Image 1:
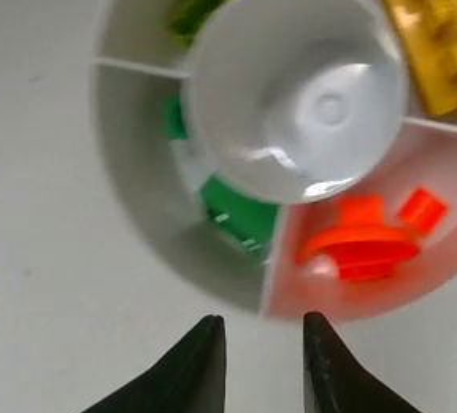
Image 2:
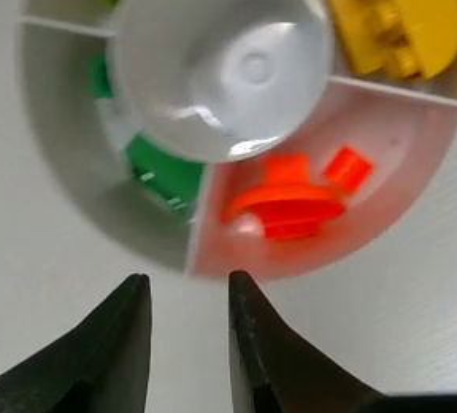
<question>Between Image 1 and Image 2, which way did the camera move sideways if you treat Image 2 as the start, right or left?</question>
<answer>Left</answer>
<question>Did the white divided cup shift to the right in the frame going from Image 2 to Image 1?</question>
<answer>Yes</answer>
